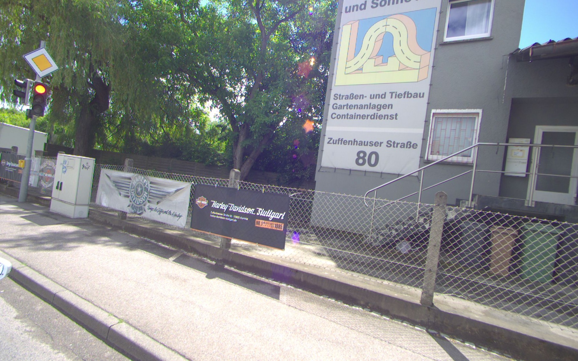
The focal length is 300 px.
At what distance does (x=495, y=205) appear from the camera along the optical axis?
610 centimetres

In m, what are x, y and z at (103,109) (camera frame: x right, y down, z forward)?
(-11.68, -4.75, 18.56)

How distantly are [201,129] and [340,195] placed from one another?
665 inches

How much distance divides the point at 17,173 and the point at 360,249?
10399 millimetres

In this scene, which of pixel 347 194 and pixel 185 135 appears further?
pixel 185 135

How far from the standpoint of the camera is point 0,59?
41.8 feet

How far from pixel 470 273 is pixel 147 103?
55.3ft

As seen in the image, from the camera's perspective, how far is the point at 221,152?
2017 centimetres

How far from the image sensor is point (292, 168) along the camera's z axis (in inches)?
669

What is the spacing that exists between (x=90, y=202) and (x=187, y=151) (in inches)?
482

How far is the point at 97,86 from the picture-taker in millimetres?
17398

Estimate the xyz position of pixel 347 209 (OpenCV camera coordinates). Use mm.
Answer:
(1807, 626, 9317)

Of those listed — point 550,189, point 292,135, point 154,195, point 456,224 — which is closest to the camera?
point 456,224

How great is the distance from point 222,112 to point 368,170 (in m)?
9.51

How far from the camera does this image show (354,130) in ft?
30.7

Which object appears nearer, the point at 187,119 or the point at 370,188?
the point at 370,188

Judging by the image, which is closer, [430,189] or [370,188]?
[430,189]

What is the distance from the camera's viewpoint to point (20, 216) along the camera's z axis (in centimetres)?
643

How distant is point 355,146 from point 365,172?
85 centimetres

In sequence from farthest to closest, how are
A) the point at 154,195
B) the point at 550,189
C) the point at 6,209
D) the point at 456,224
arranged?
the point at 550,189 > the point at 6,209 > the point at 154,195 > the point at 456,224

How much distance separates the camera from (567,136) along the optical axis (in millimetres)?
8429

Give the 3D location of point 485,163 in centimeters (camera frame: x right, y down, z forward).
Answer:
(500, -62, 761)

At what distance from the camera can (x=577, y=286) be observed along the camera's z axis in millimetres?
5578
